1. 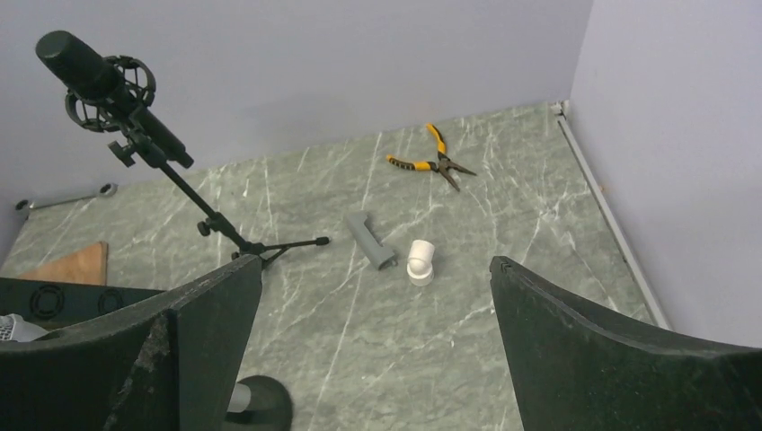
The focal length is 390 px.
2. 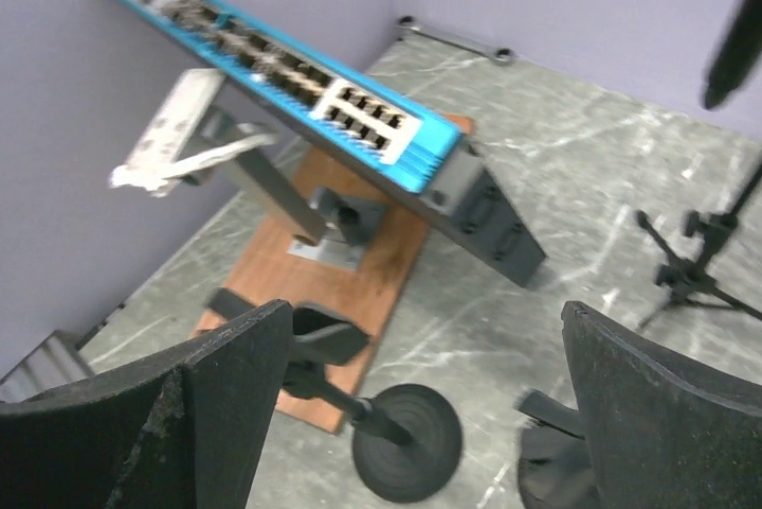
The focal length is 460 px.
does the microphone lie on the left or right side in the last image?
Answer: Right
